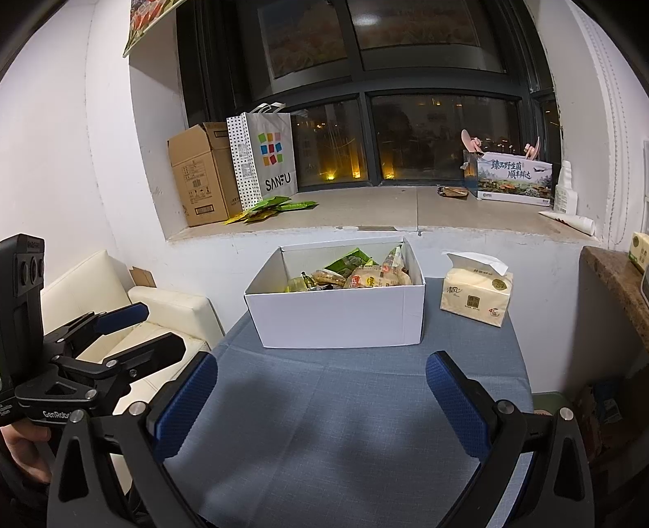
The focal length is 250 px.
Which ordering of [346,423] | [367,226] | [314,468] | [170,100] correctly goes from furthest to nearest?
[170,100], [367,226], [346,423], [314,468]

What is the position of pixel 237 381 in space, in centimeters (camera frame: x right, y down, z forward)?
(-14.8, 19.8, 37.6)

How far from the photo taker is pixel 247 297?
396 mm

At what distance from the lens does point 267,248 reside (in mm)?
712

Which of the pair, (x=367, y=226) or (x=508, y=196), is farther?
(x=508, y=196)

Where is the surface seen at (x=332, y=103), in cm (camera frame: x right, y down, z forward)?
(3.8, -72.0, 96.3)

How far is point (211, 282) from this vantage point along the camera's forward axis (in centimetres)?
87.5

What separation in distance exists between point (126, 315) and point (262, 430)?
239 millimetres

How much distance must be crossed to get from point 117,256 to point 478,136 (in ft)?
6.206

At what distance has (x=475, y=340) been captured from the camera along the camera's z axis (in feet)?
1.216

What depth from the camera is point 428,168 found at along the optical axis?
3.141 feet

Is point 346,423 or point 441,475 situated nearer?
point 441,475

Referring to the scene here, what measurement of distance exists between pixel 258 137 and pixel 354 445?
1006mm

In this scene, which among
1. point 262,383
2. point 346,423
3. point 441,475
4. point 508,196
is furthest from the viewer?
point 508,196

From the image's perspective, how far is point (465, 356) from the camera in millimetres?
347

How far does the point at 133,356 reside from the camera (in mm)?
103

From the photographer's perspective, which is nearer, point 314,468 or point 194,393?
point 194,393

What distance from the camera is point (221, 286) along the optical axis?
34.03 inches

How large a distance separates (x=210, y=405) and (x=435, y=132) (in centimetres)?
114.7

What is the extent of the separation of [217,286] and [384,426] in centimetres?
77.6

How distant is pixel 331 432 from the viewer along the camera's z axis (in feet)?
0.911

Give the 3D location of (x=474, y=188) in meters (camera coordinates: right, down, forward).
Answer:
(0.518, -0.269, 0.738)

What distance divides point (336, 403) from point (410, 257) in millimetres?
302
